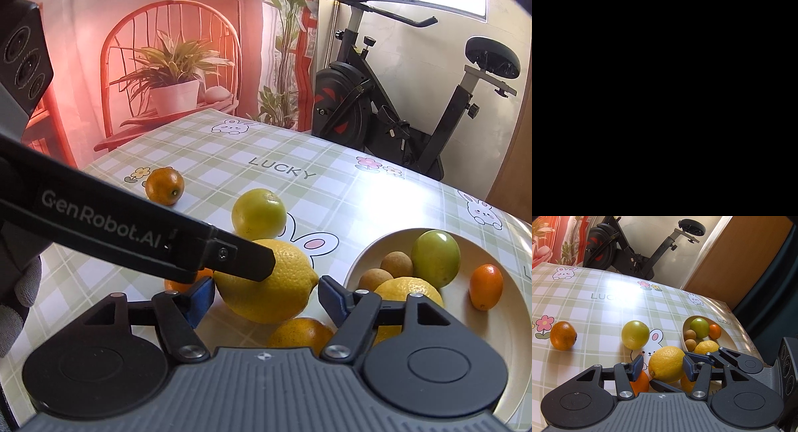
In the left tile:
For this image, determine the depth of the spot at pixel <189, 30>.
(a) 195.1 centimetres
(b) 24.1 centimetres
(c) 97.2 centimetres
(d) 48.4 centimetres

d

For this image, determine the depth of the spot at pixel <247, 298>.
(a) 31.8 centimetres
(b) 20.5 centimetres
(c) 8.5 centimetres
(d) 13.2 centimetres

d

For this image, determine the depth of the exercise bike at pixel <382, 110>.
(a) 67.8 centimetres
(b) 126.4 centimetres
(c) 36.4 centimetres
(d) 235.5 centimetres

a

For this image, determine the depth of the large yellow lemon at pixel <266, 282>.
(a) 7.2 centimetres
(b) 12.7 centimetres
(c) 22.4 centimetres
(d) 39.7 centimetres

b

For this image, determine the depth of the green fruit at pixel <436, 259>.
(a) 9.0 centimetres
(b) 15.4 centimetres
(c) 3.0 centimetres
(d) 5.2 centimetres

b

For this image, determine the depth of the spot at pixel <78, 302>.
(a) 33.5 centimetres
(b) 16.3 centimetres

b

